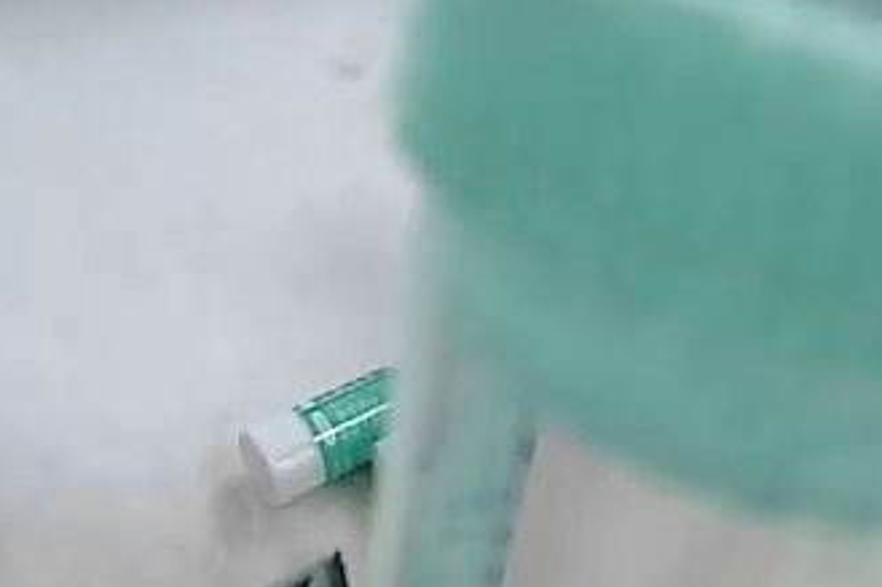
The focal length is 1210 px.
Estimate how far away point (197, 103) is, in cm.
39.0
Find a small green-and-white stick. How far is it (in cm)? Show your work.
Location: (317, 438)
Edges: (249, 473), (387, 413)
Span in pixels = √((387 - 249)² + (473 - 413)²) = 150 px
Actual span ≈ 3.5 cm
Depth = focal length · actual span / span in pixels = 1210 · 3.5 / 150 = 28.2 cm
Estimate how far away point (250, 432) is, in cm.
27.8
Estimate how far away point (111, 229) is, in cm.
34.8
